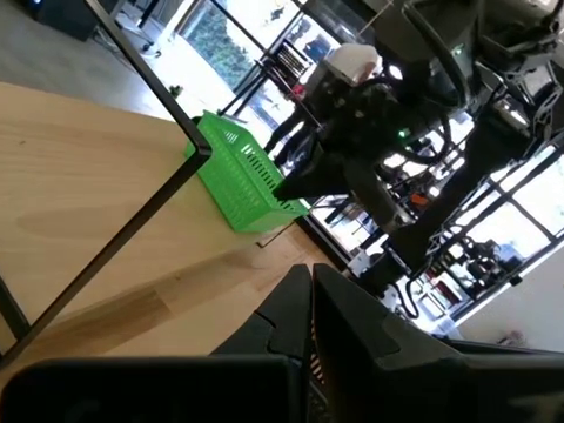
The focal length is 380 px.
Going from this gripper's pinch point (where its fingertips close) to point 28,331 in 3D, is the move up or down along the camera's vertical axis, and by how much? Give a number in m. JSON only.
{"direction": "down", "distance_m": 0.040}

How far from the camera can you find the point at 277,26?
355.7cm

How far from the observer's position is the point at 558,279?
132.06 inches

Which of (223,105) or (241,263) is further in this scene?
(223,105)

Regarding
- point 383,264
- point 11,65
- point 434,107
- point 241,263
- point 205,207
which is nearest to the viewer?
point 434,107

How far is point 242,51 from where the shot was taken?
3.628 meters

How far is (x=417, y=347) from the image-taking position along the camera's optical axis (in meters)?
0.060

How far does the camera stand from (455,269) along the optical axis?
11.501ft

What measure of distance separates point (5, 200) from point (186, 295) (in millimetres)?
185

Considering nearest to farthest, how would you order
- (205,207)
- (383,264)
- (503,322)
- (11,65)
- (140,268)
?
1. (140,268)
2. (205,207)
3. (383,264)
4. (11,65)
5. (503,322)

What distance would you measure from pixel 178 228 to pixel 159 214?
0.071 feet

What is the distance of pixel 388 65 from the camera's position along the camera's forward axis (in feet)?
0.979

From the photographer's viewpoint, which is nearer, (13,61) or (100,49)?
(13,61)

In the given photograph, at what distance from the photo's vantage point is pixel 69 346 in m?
0.249

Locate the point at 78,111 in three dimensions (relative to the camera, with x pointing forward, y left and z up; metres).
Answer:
(0.363, 0.197, 0.097)

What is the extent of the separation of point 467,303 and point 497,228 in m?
0.732

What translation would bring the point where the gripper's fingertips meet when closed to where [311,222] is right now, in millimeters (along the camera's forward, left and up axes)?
(708, -56, -4)

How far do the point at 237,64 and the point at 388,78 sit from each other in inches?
142.41

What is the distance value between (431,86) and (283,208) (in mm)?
228

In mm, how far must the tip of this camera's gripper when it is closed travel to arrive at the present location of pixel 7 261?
188

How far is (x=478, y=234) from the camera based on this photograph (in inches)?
136.79

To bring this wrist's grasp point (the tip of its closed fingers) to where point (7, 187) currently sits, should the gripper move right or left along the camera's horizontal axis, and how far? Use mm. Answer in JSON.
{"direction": "left", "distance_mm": 183}

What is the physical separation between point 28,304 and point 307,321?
0.194 meters

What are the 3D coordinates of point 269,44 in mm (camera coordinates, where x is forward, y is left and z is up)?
(3588, 118, 1576)

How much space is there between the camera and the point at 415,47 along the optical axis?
10.78 inches

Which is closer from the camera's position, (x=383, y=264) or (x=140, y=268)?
(x=140, y=268)

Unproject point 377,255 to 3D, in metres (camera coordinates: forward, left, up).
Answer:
(0.793, -0.198, -0.092)
